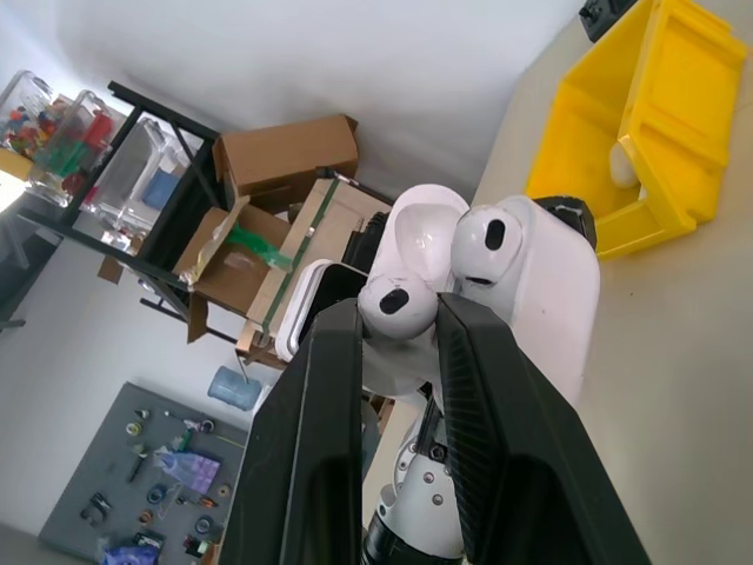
What's the depth to the earbud?
[1] 9.4cm [2] 14.6cm [3] 6.0cm
[1]
What width must the gripper clear to close on the earbud?
[1] 2.9cm [2] 1.6cm [3] 5.4cm [4] 10.0cm
[2]
